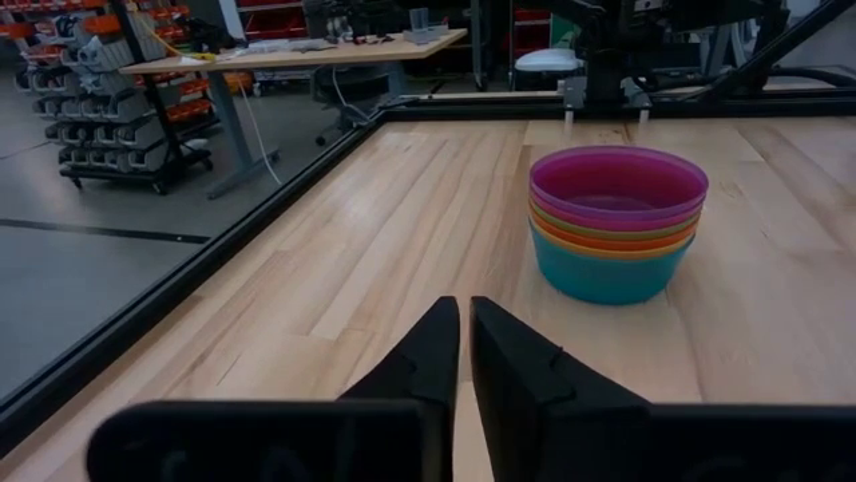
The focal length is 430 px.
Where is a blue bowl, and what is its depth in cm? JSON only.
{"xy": [605, 281], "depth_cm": 30.1}
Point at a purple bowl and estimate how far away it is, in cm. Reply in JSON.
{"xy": [617, 182], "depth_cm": 35.4}
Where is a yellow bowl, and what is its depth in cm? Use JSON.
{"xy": [598, 253], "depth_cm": 28.6}
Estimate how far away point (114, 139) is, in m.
3.095
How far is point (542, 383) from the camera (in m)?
0.064
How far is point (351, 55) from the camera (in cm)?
214.1
